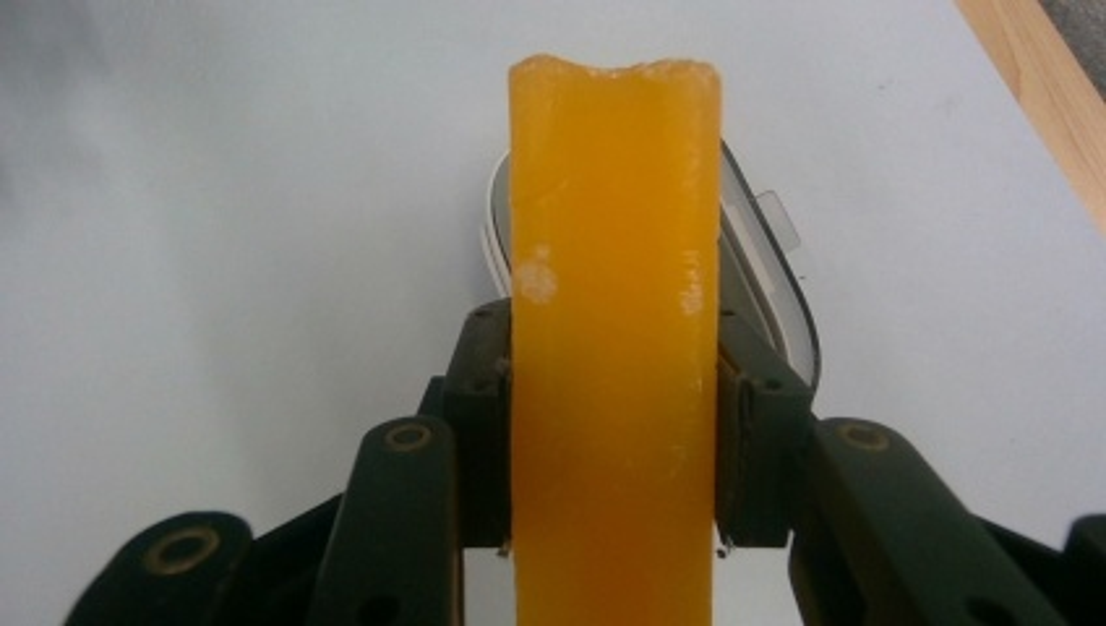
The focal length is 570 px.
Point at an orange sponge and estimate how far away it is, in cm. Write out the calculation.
Pixel: (614, 340)
Edges: (512, 340), (716, 340)
Size in pixels = 716 - 512 = 204 px
Physical size ≈ 2.9 cm
Distance from the camera = focal length * physical size / size in pixels = 570 * 2.9 / 204 = 8.1 cm
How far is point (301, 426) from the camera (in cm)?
22.0
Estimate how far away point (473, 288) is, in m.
0.232
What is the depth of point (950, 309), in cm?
23.5
